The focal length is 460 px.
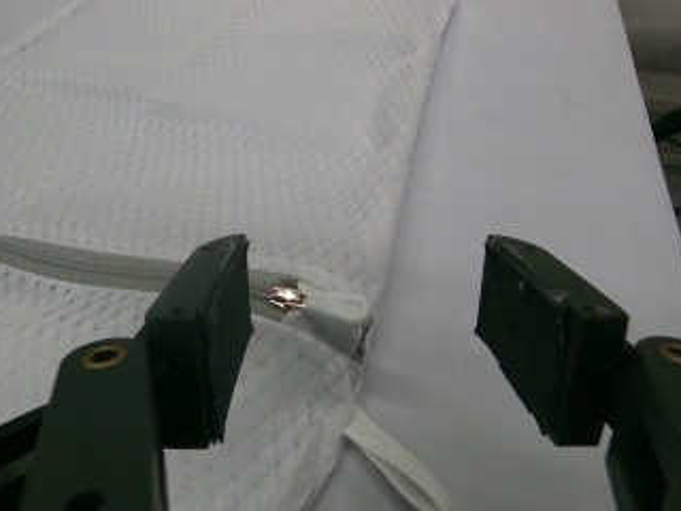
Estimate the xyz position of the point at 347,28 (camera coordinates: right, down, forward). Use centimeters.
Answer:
(0.5, -15.2, 30.8)

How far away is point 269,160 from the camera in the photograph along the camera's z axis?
0.729ft

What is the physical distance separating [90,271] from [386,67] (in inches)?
7.68

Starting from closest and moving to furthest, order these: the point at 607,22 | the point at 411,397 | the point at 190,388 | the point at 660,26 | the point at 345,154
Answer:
the point at 190,388, the point at 411,397, the point at 345,154, the point at 607,22, the point at 660,26

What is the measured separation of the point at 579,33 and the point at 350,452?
0.968 ft

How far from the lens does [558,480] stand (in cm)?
12.6

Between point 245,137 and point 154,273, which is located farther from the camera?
point 245,137

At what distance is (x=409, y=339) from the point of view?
0.515 feet

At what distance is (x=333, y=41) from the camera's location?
298mm

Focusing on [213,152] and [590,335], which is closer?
[590,335]

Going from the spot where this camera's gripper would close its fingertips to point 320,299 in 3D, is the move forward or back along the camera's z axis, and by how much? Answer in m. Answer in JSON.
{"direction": "forward", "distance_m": 0.044}

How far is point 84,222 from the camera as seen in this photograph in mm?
201

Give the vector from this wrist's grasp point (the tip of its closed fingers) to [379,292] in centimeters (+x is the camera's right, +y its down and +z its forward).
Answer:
(0.5, 0.7, 5.3)

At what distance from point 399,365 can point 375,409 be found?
0.017m

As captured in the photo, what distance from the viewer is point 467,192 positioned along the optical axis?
7.97 inches

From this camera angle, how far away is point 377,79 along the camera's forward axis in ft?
0.867

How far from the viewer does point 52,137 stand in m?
0.244

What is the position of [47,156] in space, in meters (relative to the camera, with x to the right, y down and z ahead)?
(-0.148, -0.050, 0.233)

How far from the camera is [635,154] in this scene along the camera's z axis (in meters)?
0.216

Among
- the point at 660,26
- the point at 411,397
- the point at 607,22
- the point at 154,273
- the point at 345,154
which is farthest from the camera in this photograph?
the point at 660,26

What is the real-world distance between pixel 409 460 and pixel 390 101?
18.5 centimetres

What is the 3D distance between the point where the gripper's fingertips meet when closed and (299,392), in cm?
5.4

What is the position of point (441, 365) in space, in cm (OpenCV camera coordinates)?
(3.3, 3.6, 15.0)

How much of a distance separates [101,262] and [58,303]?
2.2 centimetres

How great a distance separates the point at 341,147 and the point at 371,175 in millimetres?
25

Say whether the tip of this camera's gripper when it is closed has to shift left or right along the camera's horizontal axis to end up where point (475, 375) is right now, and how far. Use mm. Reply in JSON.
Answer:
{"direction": "right", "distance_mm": 34}

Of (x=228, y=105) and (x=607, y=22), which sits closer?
(x=228, y=105)
